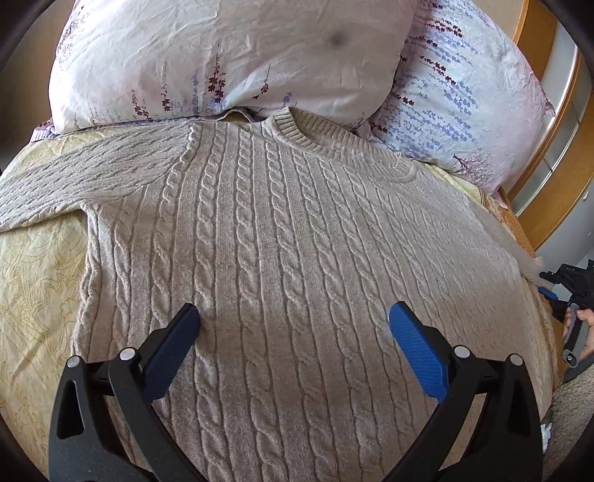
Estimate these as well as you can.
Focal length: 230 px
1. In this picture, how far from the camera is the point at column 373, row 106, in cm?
27.7 cm
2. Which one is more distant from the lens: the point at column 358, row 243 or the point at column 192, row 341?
the point at column 358, row 243
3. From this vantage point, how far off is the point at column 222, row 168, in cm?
18.9 cm
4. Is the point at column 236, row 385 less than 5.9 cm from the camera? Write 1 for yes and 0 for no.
0
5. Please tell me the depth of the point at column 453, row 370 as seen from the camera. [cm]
5.5 cm
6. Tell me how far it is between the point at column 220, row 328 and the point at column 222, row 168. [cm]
13.8 cm
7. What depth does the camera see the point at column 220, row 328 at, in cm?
11.0 cm
